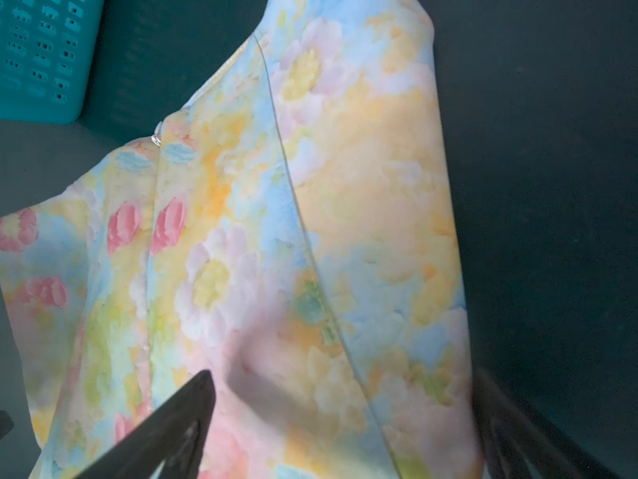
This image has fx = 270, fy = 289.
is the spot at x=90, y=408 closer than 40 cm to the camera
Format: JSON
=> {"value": true}
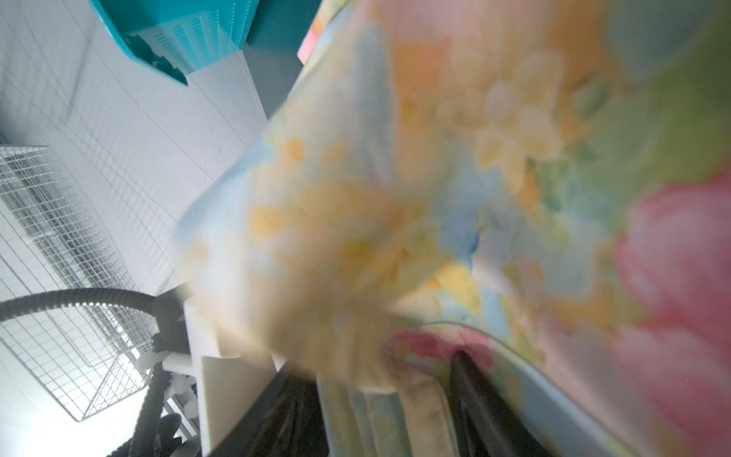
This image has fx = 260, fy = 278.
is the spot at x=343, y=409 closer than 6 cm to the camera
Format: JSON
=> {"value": false}
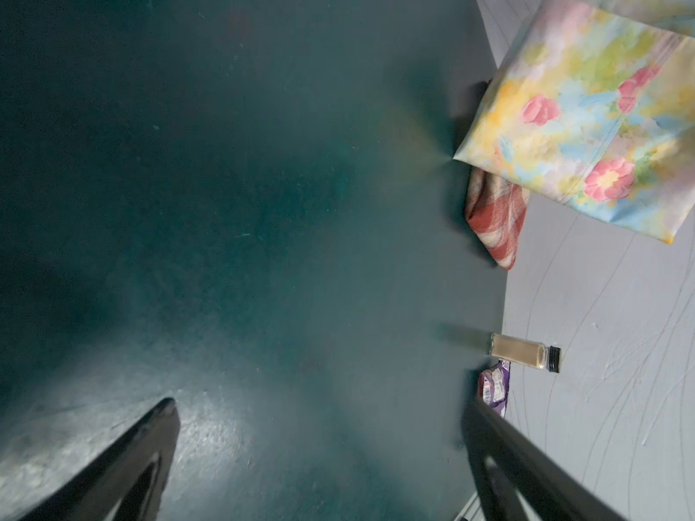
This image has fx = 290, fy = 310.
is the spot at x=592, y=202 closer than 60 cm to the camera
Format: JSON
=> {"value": true}
